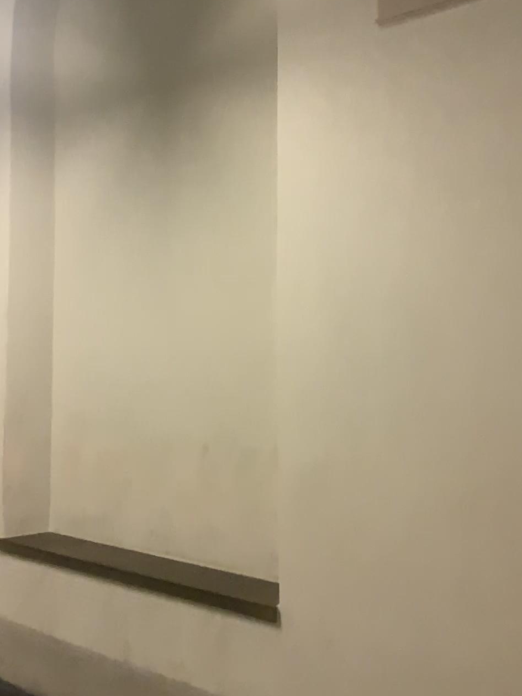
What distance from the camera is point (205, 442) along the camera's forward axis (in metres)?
3.98

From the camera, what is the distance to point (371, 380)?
3.09 metres

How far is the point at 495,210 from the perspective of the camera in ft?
9.13

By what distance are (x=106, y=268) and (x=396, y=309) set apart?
1936 mm

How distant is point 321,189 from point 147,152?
1.38 meters

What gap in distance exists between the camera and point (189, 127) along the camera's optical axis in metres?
4.09

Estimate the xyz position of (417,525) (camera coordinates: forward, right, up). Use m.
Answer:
(2.98, 0.52, -0.58)

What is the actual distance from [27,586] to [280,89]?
2.71 m

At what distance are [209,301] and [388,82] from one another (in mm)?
1365

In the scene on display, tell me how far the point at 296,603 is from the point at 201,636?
55 cm

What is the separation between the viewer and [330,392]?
10.5 feet

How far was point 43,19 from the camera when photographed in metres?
4.64

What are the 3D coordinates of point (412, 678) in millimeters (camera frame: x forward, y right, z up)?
(2979, 497, -1078)

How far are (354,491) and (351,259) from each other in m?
0.82

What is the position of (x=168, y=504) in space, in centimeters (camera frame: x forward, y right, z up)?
(415, -43, -72)

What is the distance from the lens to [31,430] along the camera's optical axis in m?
4.62

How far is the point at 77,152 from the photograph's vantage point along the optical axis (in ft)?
15.1

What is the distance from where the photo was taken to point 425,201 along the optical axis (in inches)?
116
